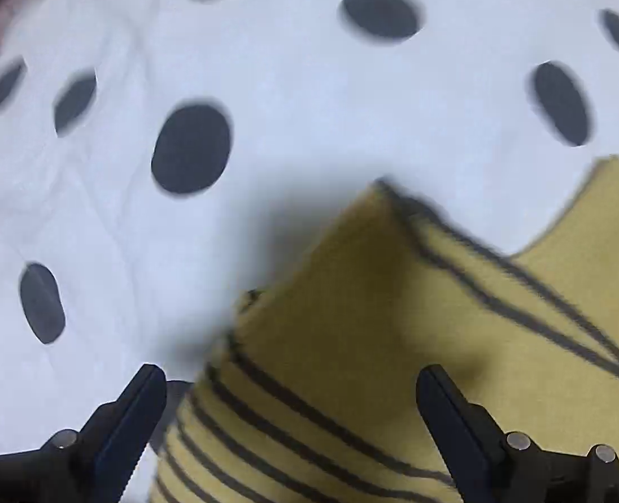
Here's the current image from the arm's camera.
point column 536, row 77 minus point column 553, row 333 depth - 1.1 inches.
lens-to-point column 492, row 433 distance - 2.8 inches.
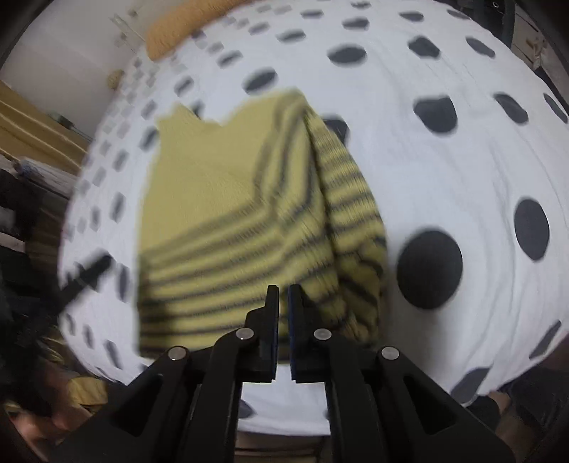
point column 315, row 48 minus point column 271, row 196 depth - 4.4 inches.
lens-to-point column 326, row 169 distance - 6.4 inches.
